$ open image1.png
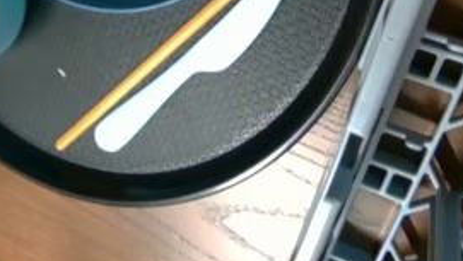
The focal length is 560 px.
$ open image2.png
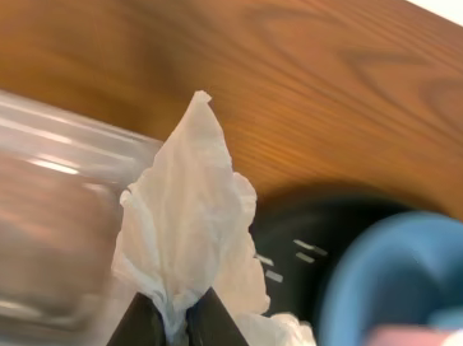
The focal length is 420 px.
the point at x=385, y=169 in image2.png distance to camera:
41.4 centimetres.
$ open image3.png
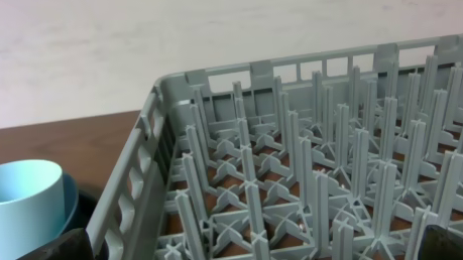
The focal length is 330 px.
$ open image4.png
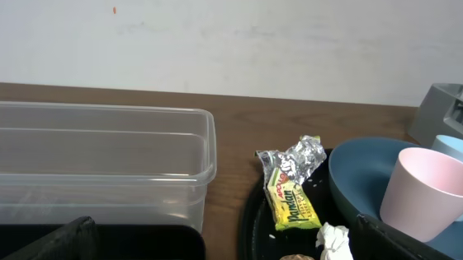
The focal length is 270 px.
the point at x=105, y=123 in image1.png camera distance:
36.4 centimetres.
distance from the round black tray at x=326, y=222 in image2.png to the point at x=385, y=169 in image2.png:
9.1 centimetres.
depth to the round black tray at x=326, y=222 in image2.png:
37.0 centimetres.
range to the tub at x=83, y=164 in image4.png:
34.5 centimetres.
